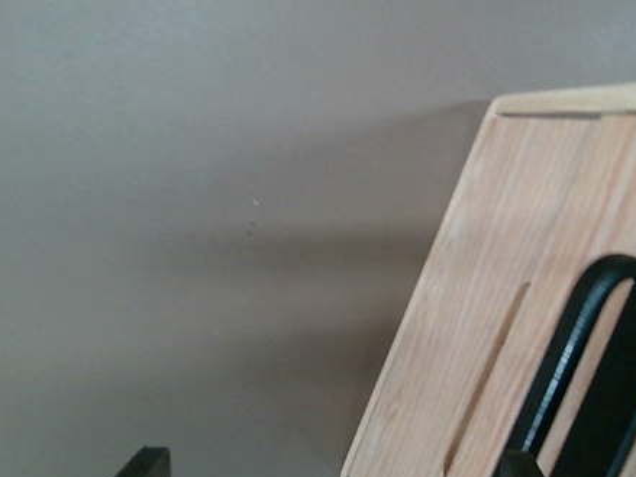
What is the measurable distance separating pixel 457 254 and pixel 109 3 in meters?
0.281

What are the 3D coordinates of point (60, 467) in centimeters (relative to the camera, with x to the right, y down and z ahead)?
(-19.2, 17.2, 43.7)

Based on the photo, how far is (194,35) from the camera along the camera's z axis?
38.4 centimetres

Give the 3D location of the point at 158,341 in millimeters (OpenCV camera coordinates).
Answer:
(-116, 76, 426)

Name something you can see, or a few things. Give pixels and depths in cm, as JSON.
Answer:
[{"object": "bar", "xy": [601, 387], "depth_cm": 19.3}]

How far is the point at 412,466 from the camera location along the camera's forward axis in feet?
1.142

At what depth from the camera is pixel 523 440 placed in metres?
0.187

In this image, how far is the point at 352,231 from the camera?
0.427 m

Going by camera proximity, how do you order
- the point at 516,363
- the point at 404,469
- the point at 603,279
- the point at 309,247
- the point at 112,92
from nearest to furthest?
the point at 603,279, the point at 516,363, the point at 404,469, the point at 112,92, the point at 309,247

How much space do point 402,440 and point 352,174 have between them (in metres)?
0.191

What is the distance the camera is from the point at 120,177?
0.398 meters

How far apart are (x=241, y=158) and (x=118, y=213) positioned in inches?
3.64

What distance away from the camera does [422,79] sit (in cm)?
40.9

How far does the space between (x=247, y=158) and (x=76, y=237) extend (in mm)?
128

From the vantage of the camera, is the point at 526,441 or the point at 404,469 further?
the point at 404,469

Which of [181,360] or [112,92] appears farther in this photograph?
[181,360]

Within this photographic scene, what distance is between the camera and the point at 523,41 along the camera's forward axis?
16.25 inches

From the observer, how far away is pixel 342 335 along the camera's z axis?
1.458 feet
